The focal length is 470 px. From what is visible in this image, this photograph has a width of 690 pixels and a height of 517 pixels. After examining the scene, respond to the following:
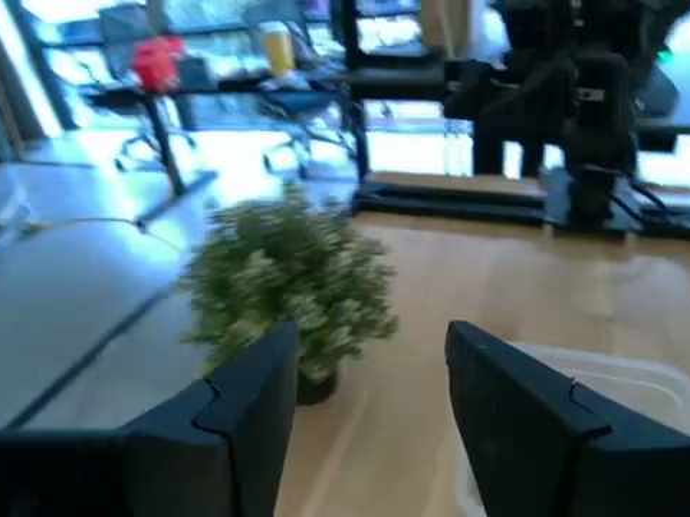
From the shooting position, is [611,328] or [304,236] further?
[611,328]

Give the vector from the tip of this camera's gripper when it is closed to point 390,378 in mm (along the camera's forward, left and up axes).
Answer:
(368, -39, -103)

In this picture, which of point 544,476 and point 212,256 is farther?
point 212,256

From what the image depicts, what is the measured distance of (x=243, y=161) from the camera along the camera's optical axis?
3.522 metres

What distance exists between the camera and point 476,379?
0.088m

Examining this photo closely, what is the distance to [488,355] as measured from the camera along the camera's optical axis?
8.5cm

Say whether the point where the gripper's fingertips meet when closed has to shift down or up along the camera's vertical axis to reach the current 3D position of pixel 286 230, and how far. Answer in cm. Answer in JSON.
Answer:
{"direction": "up", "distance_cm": 4.2}

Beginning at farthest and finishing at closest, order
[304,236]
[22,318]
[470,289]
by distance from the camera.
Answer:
[22,318] > [470,289] > [304,236]

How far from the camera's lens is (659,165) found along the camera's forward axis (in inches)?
32.01

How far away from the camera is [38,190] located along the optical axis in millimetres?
3540

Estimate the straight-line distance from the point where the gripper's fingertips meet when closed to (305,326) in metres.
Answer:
0.247

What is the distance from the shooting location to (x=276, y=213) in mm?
365

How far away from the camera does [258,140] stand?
377.7 centimetres

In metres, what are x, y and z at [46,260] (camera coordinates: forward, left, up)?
(2.622, 1.723, -0.013)

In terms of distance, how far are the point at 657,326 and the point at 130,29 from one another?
4.249 meters

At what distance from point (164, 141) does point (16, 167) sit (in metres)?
1.969

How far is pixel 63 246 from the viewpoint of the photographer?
2754 millimetres

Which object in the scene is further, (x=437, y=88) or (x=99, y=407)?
(x=99, y=407)

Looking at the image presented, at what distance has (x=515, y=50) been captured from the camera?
0.473m

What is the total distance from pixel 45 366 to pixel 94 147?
2.983 meters

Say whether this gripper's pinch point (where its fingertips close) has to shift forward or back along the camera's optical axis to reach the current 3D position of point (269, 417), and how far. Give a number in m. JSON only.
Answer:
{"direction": "back", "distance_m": 0.034}

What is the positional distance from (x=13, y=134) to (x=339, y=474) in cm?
504.6

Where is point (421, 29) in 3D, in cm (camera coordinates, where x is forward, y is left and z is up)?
(110.5, -18.1, 54.2)

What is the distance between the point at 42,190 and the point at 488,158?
3.687 m

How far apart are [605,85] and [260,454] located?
45.1cm

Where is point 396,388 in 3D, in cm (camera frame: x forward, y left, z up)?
(46.6, -5.1, -13.0)

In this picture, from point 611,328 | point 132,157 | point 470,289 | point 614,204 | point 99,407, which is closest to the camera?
point 611,328
